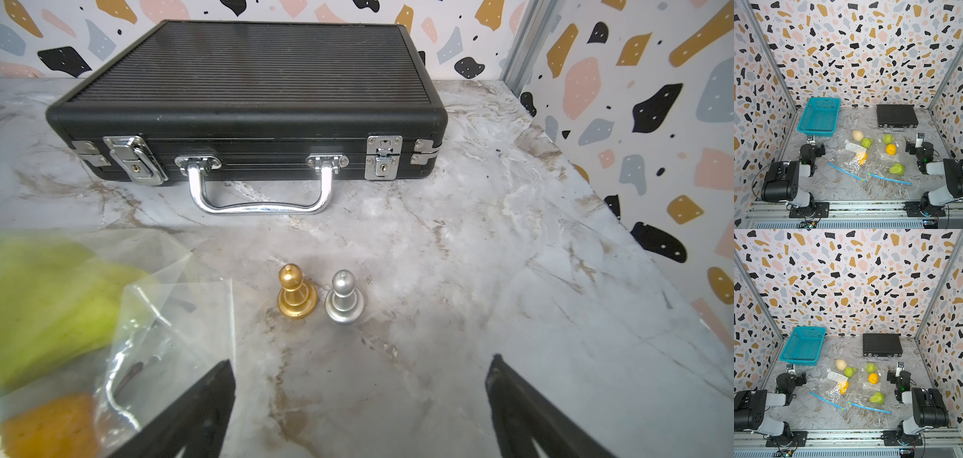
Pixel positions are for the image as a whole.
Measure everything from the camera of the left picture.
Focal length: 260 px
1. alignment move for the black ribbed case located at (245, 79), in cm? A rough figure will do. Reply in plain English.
Aiming the tool tip at the black ribbed case located at (245, 79) without moving forward requires 10cm left and 9cm up.
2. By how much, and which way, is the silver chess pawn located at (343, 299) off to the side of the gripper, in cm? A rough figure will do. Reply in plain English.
To line the gripper up with the silver chess pawn located at (343, 299), it needs to move 1cm left.
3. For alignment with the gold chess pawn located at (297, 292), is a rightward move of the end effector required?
No.
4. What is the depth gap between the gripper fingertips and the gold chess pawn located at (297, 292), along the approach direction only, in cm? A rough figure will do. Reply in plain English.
The gripper's remaining advance to be level with the gold chess pawn located at (297, 292) is 6cm.
